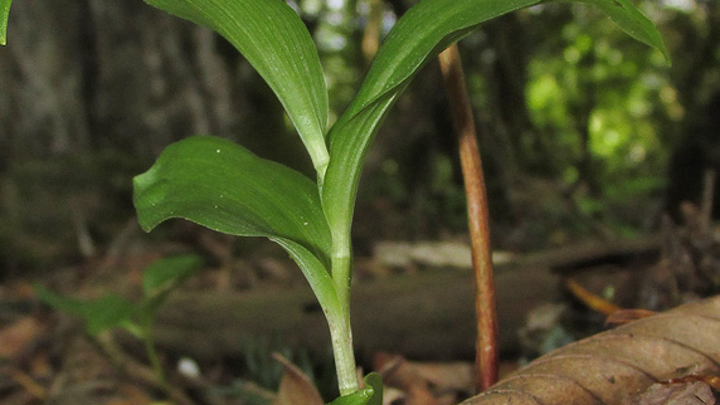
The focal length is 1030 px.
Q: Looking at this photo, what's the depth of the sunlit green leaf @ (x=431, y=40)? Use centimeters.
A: 18.4 cm
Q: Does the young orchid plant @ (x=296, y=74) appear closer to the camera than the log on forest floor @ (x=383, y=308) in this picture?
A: yep
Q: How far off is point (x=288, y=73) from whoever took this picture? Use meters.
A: 0.201 m
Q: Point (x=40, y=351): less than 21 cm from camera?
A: nope
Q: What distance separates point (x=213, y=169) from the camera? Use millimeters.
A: 192 mm
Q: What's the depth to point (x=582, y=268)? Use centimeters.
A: 38.9 cm
